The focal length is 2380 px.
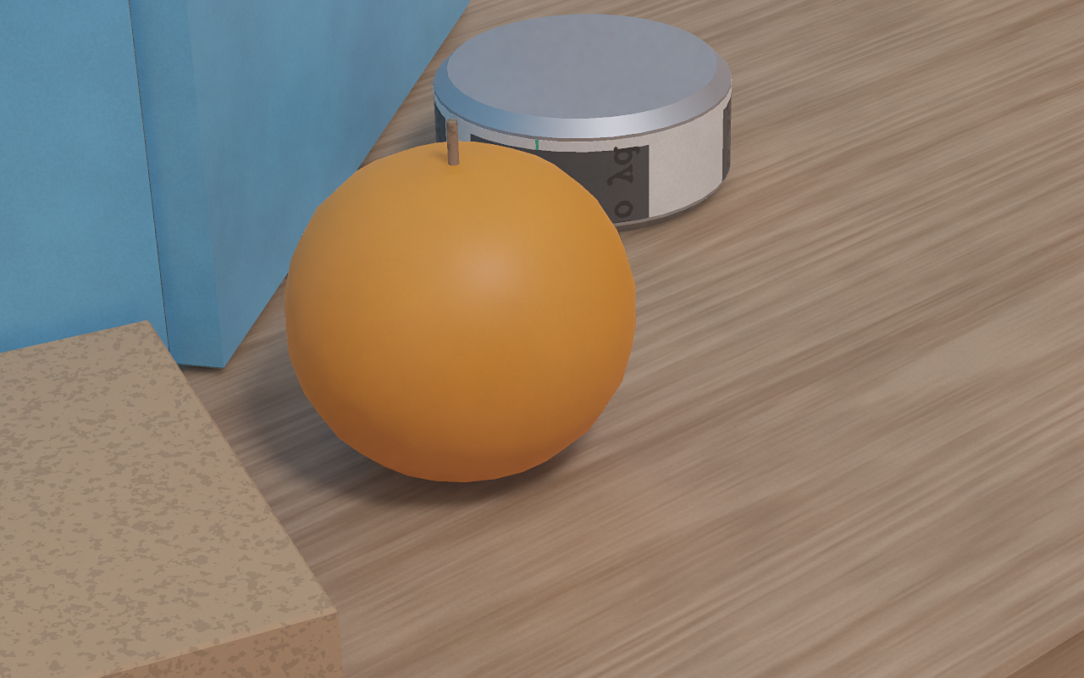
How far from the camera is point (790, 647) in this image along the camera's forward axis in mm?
492

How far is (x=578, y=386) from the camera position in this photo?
0.52 m

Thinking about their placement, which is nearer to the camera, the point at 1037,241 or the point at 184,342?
the point at 184,342

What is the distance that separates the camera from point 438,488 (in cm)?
54.8

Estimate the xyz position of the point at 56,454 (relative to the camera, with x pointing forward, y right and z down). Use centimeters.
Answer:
(52.4, -10.7, 2.5)

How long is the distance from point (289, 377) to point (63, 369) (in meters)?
0.06

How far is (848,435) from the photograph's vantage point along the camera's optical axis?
56.5 centimetres

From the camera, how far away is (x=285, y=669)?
47.2 centimetres

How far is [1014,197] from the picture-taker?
2.214ft

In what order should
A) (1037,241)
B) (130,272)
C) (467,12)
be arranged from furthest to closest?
(467,12) → (1037,241) → (130,272)

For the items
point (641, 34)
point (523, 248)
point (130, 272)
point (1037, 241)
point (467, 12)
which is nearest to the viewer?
point (523, 248)

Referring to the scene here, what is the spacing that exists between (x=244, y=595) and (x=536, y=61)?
0.25m

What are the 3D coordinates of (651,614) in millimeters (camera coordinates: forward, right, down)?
(503, 23, 58)

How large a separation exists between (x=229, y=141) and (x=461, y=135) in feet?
0.31

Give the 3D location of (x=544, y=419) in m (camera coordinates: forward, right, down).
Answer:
(0.520, 0.000, 0.017)

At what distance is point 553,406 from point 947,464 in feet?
0.32

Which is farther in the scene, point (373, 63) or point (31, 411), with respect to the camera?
point (373, 63)

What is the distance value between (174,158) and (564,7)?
0.889 feet

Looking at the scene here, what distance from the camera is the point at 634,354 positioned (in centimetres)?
60.1

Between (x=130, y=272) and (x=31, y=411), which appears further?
(x=130, y=272)

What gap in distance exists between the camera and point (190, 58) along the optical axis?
554mm

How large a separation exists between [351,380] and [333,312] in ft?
0.05

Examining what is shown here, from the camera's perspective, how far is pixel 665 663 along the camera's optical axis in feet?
1.60
